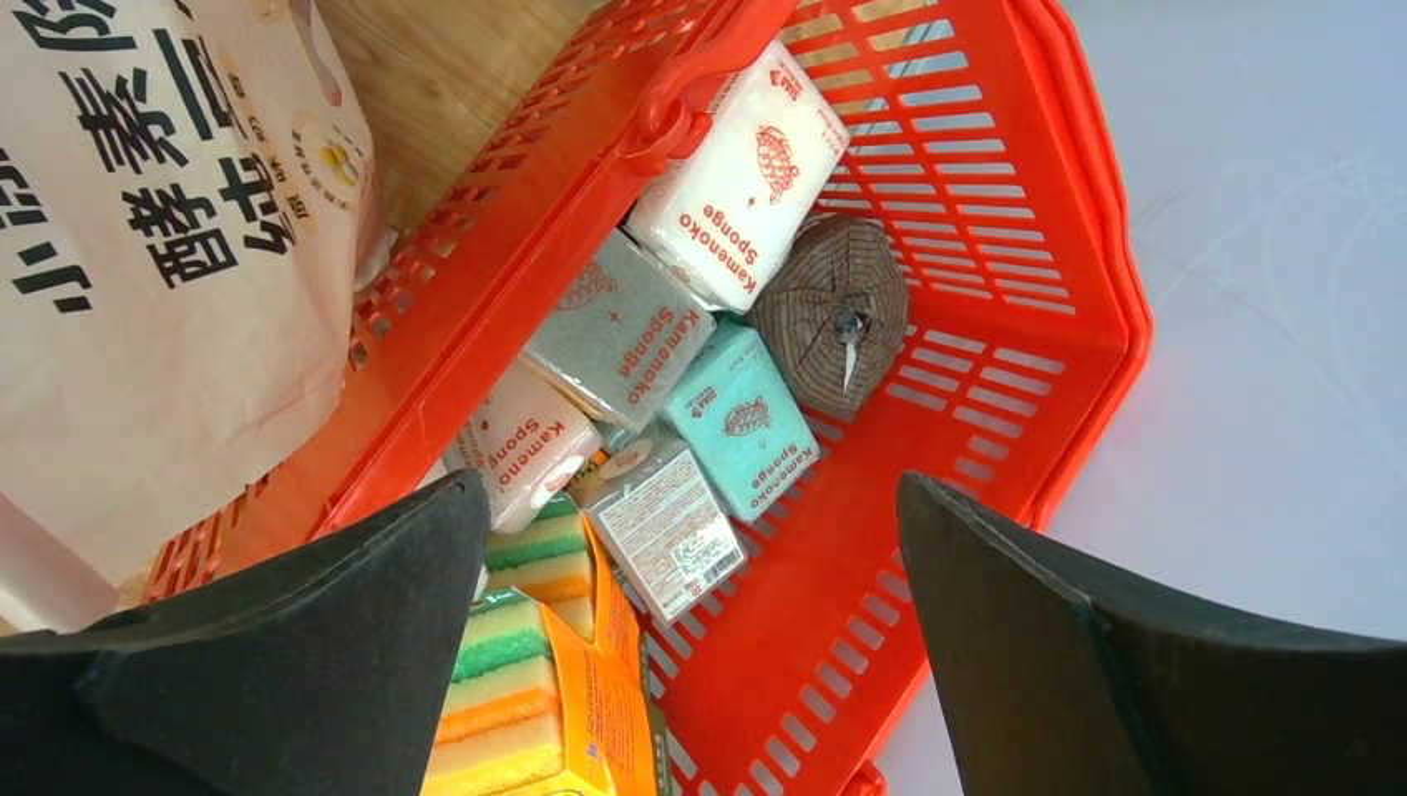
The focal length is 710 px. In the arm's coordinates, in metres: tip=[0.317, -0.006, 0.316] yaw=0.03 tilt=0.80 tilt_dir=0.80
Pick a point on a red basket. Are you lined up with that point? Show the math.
Red basket: at (949, 78)
Where the gripper would land, going straight down: (402, 301)
Gap right in the image ≈ 0.211 m
Gap up in the image ≈ 0.090 m
Image right, in the arm's axes = (cos(yaw), sin(yaw)) = (cos(0.03), sin(0.03)) = (1.000, 0.030)
Image up, in the arm's axes = (-sin(yaw), cos(yaw)) = (-0.030, 1.000)
Move = gap right × image right + gap up × image up = 0.211 × (1.000, 0.030) + 0.090 × (-0.030, 1.000) = (0.208, 0.096) m
Target = tip + move = (0.317, -0.006) + (0.208, 0.096) = (0.525, 0.090) m
Length of the move = √(0.208² + 0.096²) = 0.229 m
Lined up (within 0.02 m)? 0.229 ≥ 0.02, so no
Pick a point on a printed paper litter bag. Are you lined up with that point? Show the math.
Printed paper litter bag: at (188, 203)
Where the gripper would land, going straight down: (402, 301)
Gap right in the image ≈ -0.070 m
Gap up in the image ≈ 0.054 m
Image right, in the arm's axes = (cos(yaw), sin(yaw)) = (cos(0.03), sin(0.03)) = (1.000, 0.030)
Image up, in the arm's axes = (-sin(yaw), cos(yaw)) = (-0.030, 1.000)
Move = gap right × image right + gap up × image up = -0.070 × (1.000, 0.030) + 0.054 × (-0.030, 1.000) = (-0.072, 0.052) m
Target = tip + move = (0.317, -0.006) + (-0.072, 0.052) = (0.245, 0.046) m
Length of the move = √((-0.072)² + 0.052²) = 0.089 m
Lined up (within 0.02 m)? 0.089 ≥ 0.02, so no
